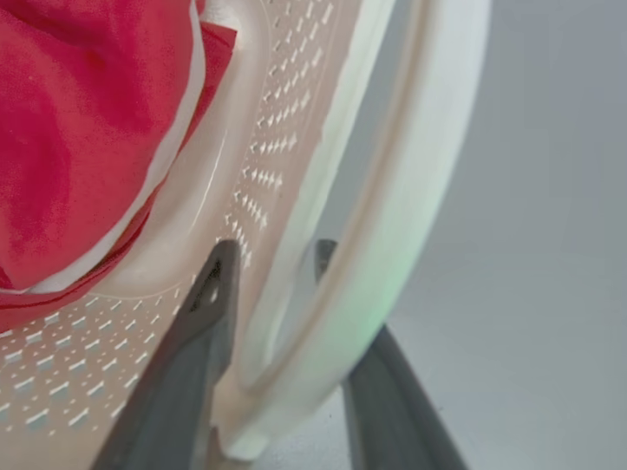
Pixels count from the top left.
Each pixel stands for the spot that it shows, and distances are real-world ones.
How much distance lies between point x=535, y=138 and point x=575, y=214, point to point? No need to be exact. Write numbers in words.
six centimetres
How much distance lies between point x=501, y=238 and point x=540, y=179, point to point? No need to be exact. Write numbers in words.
five centimetres
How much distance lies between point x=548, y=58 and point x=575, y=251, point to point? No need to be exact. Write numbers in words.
twelve centimetres
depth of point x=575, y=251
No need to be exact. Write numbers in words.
twenty-eight centimetres
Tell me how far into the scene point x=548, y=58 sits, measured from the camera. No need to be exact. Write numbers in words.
twenty-eight centimetres
